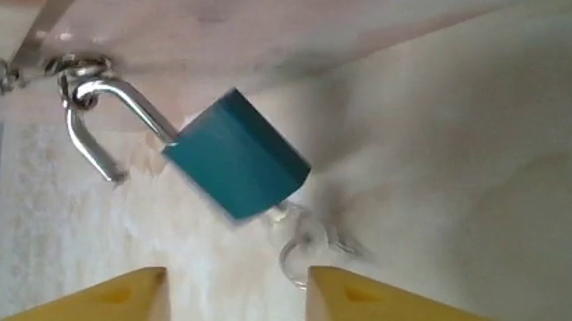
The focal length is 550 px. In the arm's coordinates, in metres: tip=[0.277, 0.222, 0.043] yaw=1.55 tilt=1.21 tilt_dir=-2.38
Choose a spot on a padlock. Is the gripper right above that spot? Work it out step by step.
Padlock: pixel (233, 154)
Where the gripper would land: (388, 285)
Offset right in the picture ≈ -0.012 m
Offset up in the picture ≈ 0.026 m
Picture right, in the arm's axes = (cos(yaw), sin(yaw)) = (cos(1.55), sin(1.55)) = (0.021, 1.000)
Picture up, in the arm's axes = (-sin(yaw), cos(yaw)) = (-1.000, 0.021)
Move = offset right × picture right + offset up × picture up = -0.012 × (0.021, 1.000) + 0.026 × (-1.000, 0.021) = (-0.026, -0.011) m
New position = tip + move = (0.277, 0.222) + (-0.026, -0.011) = (0.251, 0.211) m
Distance to move = √((-0.026)² + (-0.011)²) = 0.028 m
Lined up (within 0.02 m)? 0.028 ≥ 0.02, so no
